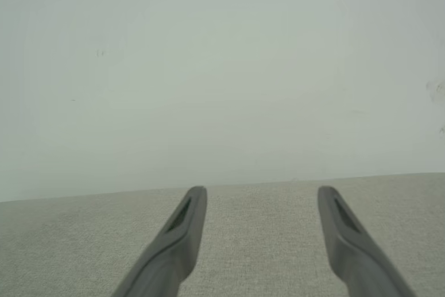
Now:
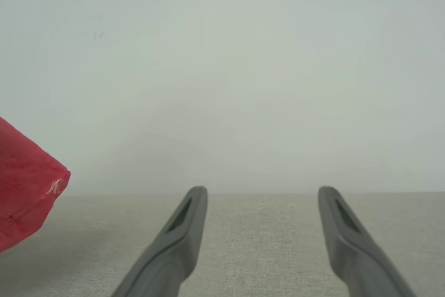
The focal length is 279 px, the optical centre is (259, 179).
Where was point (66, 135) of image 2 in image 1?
[72, 136]
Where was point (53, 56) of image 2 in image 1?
[60, 65]
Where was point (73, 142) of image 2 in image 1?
[78, 142]
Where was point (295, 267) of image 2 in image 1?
[275, 227]
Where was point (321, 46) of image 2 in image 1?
[296, 54]
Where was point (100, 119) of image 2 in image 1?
[103, 120]
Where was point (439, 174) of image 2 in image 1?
[402, 161]
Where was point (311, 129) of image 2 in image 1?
[291, 125]
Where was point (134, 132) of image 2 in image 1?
[135, 131]
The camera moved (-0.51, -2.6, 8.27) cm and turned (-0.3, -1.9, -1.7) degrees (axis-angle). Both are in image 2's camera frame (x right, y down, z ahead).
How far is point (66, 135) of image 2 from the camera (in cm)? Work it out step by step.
In image 1: (72, 136)
Lens distortion: small
Corrected for the turn = (72, 136) rotated by (0.3, 1.9, 1.7) degrees = (86, 130)
Parallax in x = 86 - 66 = 20 px
Pixels from centre = 86 - 259 = -173 px
Depth = (focal length × move right - pixels from centre × move ahead) / parallax = (279 × (-0.51) - (-173) × 8.27) / 20 = (-142.29 - (-1430.71)) / 20 = 1288.42 / 20 = 64.4 cm
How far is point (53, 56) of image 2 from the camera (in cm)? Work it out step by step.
In image 1: (60, 65)
Lens distortion: too large to triangulate
Depth by eye ≈ 56.2 cm
